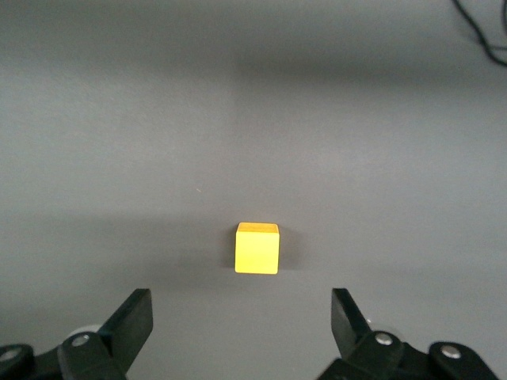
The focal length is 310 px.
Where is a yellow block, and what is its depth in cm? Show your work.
Location: (257, 239)
Edge pixels: (235, 247), (278, 249)
Span in pixels = √((278 - 235)² + (249 - 247)²) = 43 px
Physical span ≈ 4.9 cm
Distance = focal length · physical span / span in pixels = 310 · 4.9 / 43 = 35.3 cm
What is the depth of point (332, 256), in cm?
40.8
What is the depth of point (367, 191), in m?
0.398
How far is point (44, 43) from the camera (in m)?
0.377
